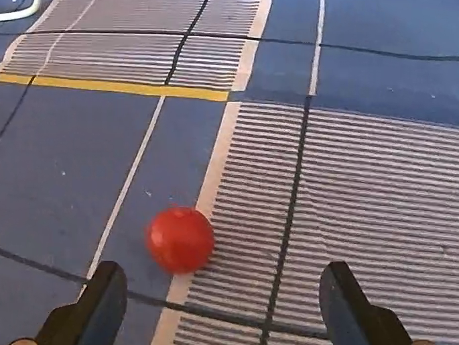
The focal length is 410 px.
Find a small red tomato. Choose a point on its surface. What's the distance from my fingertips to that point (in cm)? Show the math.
Where the fingertips would meet: at (225, 271), depth ≈ 12.9 cm
Small red tomato: at (181, 233), depth ≈ 14.6 cm
Forward = object depth - fingertip depth = 14.6 - 12.9 = 1.7 cm
Right of the fingertips ≈ -1.6 cm
Down from the fingertips ≈ -0.9 cm
Distance = √(forward² + right² + down²) = √(1.7² + (-1.6)² + (-0.9)²) = 2.5 cm
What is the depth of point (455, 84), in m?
0.191
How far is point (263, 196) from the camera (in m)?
0.173
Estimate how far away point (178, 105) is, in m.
0.210
